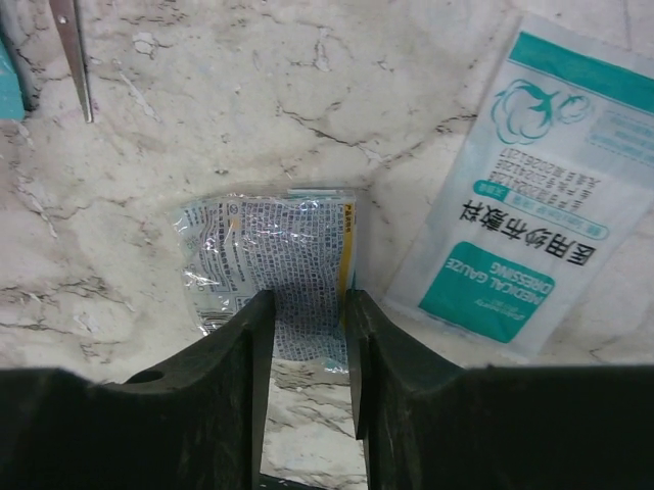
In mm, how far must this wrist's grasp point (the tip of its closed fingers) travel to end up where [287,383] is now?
59

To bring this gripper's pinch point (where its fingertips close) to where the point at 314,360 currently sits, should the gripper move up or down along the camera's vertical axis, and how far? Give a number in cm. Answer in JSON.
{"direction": "down", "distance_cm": 3.0}

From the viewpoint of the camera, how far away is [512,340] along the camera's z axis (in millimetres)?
147

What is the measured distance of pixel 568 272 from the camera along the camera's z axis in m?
0.130

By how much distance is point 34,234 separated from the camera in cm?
17.7

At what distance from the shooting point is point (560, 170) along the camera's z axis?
11.7 centimetres

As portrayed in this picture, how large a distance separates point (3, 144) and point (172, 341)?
0.350 ft

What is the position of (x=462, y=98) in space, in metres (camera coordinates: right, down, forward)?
(0.038, -0.043, 0.115)

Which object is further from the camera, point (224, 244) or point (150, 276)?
point (150, 276)

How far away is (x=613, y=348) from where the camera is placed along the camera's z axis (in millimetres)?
141

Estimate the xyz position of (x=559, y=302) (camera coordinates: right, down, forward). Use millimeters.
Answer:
(78, 19, 136)

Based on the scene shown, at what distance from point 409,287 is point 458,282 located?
17 millimetres

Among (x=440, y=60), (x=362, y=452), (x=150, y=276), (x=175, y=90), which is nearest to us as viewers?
(x=362, y=452)

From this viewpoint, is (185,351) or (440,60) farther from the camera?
(440,60)

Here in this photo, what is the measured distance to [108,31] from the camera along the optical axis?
128mm

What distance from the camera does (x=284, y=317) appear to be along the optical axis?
15.3 centimetres

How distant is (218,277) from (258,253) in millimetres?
21

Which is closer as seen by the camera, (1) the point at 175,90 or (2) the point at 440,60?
(2) the point at 440,60

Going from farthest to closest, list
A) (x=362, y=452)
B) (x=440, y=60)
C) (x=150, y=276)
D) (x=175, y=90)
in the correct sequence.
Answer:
(x=150, y=276) → (x=175, y=90) → (x=440, y=60) → (x=362, y=452)

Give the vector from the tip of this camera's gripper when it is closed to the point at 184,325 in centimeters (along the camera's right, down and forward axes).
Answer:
(-5.9, 1.7, 3.3)

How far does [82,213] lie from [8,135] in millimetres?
39

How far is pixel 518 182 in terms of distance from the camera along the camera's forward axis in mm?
121

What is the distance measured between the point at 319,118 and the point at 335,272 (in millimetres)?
51

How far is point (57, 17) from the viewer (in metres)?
0.128

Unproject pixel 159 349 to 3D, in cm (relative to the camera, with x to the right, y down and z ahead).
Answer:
(-8.2, 5.0, 19.5)

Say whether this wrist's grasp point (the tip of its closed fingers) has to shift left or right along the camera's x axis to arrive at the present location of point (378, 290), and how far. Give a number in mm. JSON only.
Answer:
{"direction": "right", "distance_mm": 25}
